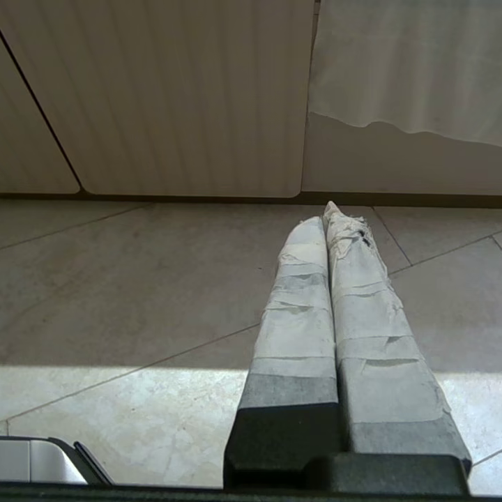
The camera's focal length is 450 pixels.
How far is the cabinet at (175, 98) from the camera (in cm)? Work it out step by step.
Actual size ≈ 41.9 cm
Edge pixels: (37, 98), (306, 98)
Size in pixels = 306 - 37 = 269 px
Depth = focal length × actual size / size in pixels = 450 × 41.9 / 269 = 70.1 cm
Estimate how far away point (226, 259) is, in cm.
86.8
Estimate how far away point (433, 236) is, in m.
0.910
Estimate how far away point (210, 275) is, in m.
0.849
